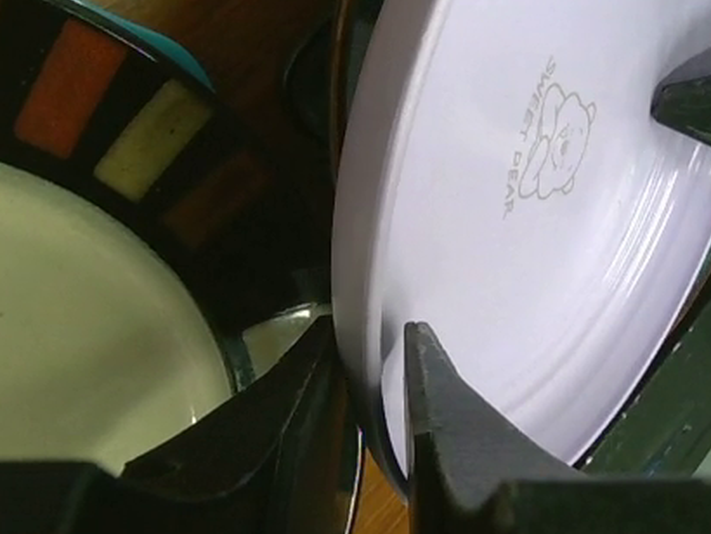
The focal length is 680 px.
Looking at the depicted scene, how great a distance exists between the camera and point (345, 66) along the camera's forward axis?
0.142 metres

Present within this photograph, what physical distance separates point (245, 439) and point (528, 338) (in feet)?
0.412

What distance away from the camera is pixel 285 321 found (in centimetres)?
17.3

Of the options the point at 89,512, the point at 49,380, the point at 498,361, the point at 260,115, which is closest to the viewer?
the point at 89,512

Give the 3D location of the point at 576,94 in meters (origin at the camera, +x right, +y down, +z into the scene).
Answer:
(0.058, -0.045, 0.169)

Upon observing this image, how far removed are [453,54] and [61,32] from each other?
73mm

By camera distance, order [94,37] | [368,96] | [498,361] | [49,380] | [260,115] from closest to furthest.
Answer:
1. [368,96]
2. [94,37]
3. [49,380]
4. [498,361]
5. [260,115]

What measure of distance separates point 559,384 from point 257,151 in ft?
0.393

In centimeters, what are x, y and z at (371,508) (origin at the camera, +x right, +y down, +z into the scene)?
(0.7, 10.0, 28.7)

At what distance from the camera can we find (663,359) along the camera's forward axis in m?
0.391

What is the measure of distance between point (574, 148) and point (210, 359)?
11.0cm

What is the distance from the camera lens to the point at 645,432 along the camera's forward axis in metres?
0.401

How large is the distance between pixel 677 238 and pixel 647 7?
8.2cm

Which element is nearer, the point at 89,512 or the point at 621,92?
the point at 89,512

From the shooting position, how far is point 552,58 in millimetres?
154

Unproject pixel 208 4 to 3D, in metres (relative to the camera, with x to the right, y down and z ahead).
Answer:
(-0.041, -0.073, 0.187)

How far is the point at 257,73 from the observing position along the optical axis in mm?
201

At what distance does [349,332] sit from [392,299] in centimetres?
2.4

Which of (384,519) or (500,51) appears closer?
(500,51)

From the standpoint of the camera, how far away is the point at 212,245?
6.21 inches

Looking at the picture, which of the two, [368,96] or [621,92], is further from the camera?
[621,92]

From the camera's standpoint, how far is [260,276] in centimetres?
16.6

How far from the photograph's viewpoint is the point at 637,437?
395 millimetres
